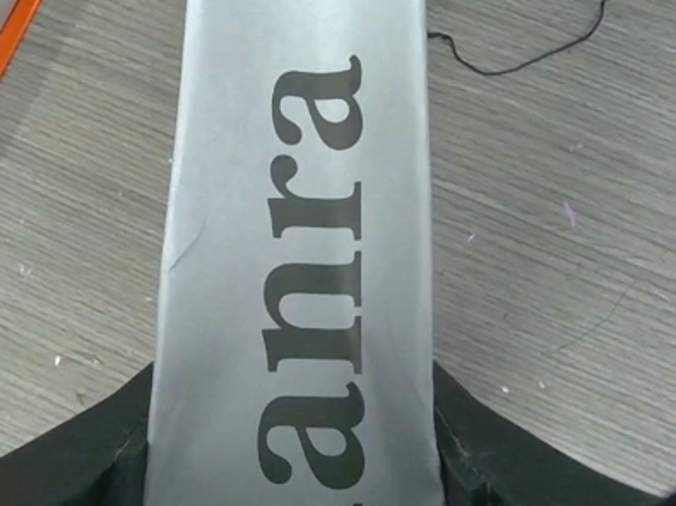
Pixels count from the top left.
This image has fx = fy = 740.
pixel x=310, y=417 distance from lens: 9.5 centimeters
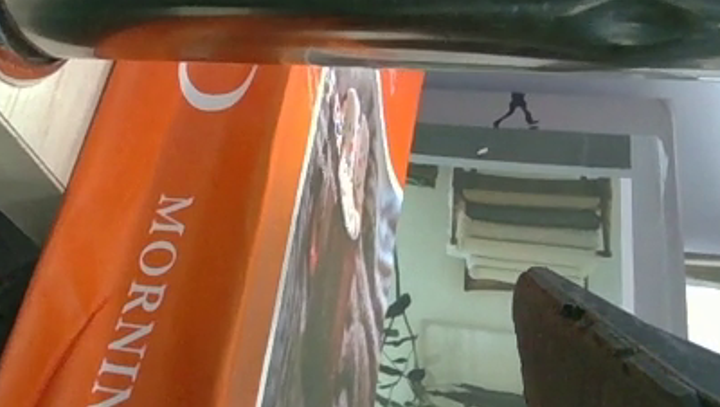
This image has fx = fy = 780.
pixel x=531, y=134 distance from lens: 39.9 centimeters
